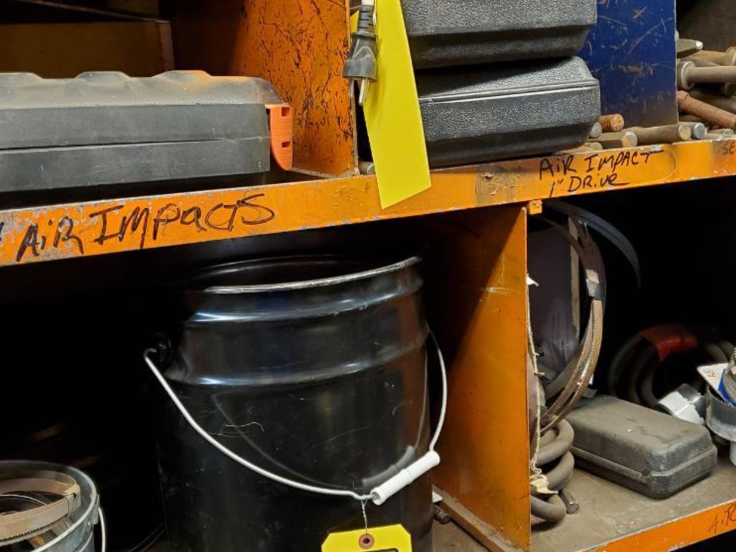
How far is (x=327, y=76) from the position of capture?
0.74 m

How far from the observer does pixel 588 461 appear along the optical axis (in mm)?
1100

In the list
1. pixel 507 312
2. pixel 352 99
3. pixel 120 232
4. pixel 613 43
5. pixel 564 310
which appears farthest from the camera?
pixel 564 310

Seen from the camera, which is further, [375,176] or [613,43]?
[613,43]

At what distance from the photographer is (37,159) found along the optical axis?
0.57 metres

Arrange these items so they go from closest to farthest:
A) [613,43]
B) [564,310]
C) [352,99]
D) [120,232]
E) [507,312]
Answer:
1. [120,232]
2. [352,99]
3. [507,312]
4. [613,43]
5. [564,310]

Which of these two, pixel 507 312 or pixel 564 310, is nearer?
pixel 507 312

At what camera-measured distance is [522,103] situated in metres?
0.71

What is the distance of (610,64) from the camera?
3.28 feet

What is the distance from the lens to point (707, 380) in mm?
1139

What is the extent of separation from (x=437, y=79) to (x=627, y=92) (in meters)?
0.39

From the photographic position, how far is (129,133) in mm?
598

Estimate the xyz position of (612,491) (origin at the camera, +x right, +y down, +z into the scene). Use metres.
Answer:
(0.35, 0.31, 1.05)

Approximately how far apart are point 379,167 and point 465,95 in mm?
110

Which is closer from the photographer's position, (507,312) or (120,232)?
(120,232)

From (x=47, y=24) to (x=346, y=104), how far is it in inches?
34.5

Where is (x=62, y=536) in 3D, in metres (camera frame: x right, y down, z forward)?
(-0.28, 0.24, 0.66)

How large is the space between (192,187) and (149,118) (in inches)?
2.9

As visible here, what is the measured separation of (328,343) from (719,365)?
29.8 inches

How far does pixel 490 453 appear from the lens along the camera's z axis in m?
0.90

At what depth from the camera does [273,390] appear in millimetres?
701

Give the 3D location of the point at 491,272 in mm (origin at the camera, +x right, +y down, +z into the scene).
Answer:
(145, -4, 852)

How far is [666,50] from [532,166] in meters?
0.32
